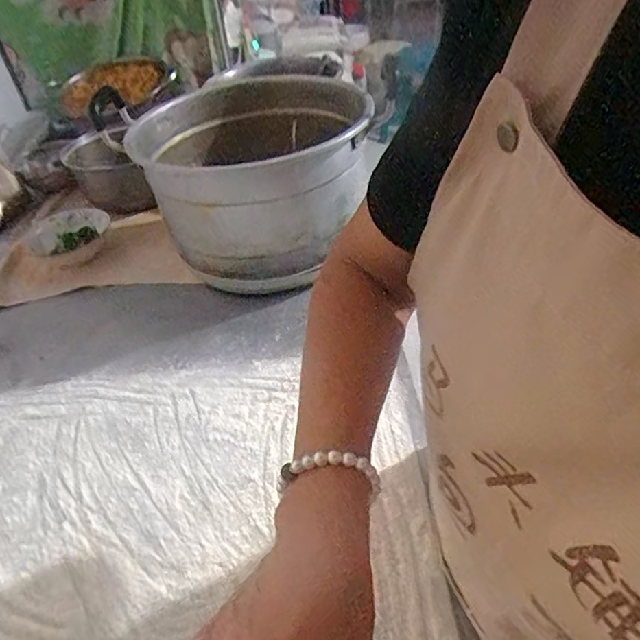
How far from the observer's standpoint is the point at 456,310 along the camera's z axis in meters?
0.256

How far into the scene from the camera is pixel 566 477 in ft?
0.678

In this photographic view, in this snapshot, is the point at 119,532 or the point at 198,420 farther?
the point at 198,420

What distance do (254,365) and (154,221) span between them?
436 mm

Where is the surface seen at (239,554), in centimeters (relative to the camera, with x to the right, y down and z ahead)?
(-7.5, 21.8, 48.4)

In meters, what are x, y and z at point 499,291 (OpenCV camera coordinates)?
(0.077, -0.012, 0.222)

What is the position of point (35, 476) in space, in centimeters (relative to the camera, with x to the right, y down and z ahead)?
(-31.4, 17.2, 57.1)

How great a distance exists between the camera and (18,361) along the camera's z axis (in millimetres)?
728

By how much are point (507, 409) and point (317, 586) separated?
12.3cm

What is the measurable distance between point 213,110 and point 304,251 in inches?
13.67

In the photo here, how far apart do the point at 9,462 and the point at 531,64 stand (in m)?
0.639

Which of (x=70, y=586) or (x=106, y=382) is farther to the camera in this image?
(x=106, y=382)

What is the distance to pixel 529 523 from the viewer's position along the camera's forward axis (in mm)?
234

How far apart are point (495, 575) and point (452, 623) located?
176mm

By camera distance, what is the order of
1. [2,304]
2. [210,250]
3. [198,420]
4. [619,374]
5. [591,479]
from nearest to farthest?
[619,374] < [591,479] < [198,420] < [210,250] < [2,304]

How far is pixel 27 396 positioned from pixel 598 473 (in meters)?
0.674

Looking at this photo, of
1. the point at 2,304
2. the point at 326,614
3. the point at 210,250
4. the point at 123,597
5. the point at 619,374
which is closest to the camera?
the point at 619,374

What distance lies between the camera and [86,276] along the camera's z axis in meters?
0.859

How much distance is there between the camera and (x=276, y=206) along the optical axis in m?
0.671

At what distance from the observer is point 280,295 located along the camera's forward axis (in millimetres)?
776

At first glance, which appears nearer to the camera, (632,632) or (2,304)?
(632,632)

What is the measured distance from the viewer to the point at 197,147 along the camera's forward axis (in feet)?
2.863

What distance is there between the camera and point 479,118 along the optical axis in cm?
22.6
